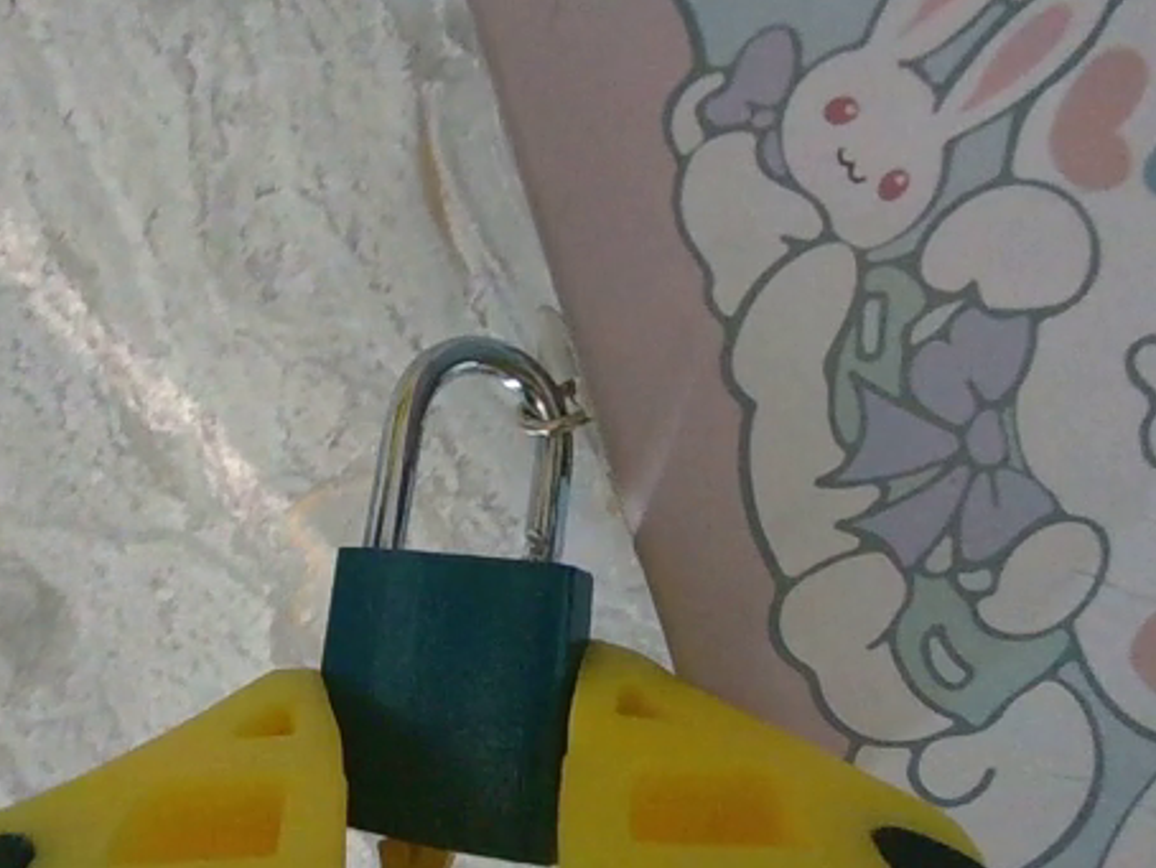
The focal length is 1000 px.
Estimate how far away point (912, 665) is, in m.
0.163
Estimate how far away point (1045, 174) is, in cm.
14.1
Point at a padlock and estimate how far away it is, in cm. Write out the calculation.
Position in the image: (451, 650)
Endpoints: (334, 575), (588, 612)
Size in the image = √((588 − 334)² + (612 − 575)²) = 257 px
Real size ≈ 2.3 cm
Distance = focal length × real size / size in the image = 1000 × 2.3 / 257 = 8.9 cm
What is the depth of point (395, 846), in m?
0.086
